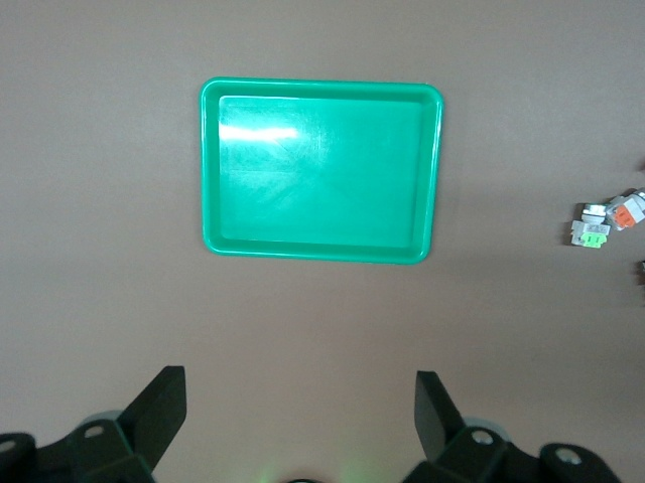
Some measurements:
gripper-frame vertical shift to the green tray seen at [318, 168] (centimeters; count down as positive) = -14.0
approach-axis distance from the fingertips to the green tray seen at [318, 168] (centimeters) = 42.7
